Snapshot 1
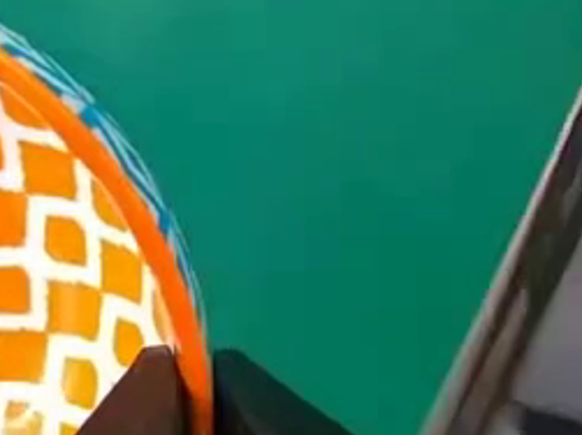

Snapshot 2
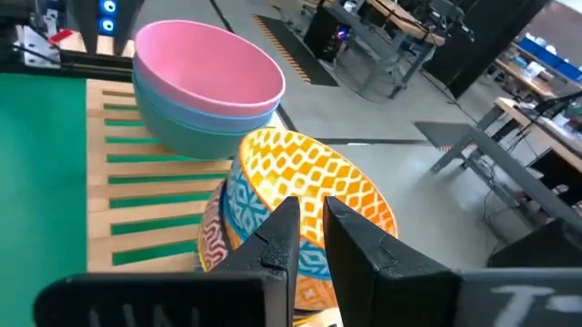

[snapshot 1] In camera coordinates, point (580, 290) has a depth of 29.3 centimeters.
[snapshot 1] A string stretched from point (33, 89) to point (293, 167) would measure 16.4 centimeters.
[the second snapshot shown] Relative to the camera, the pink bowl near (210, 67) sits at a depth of 35.2 centimeters.
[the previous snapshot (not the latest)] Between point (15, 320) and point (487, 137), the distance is 18.0 centimeters.
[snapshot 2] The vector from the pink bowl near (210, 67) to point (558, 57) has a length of 577.7 centimeters.
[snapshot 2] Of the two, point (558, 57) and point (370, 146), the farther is point (558, 57).
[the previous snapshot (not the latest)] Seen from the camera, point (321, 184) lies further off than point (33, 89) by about 16.6 centimeters.
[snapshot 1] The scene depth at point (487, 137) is 26.7 centimeters.
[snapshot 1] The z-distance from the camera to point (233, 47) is 23.3 centimeters.
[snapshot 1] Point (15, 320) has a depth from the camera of 13.6 centimeters.
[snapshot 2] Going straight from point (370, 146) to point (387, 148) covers 20.5 centimeters.
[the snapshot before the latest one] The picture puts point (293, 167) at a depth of 24.8 centimeters.
